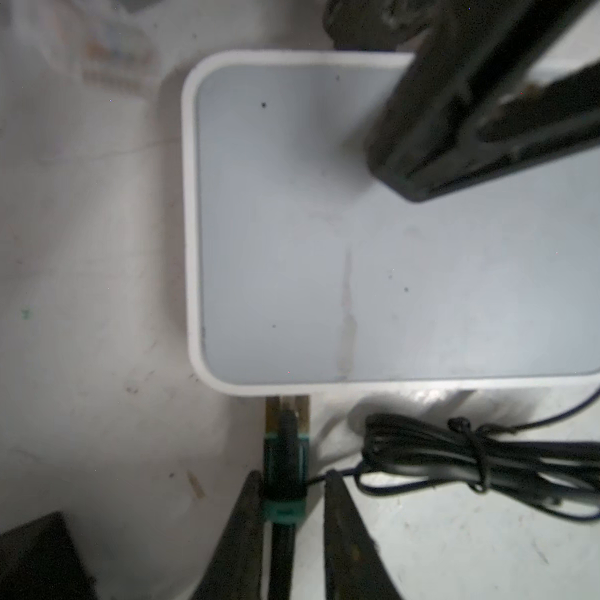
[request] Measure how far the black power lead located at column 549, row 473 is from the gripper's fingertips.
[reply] 2.6 inches
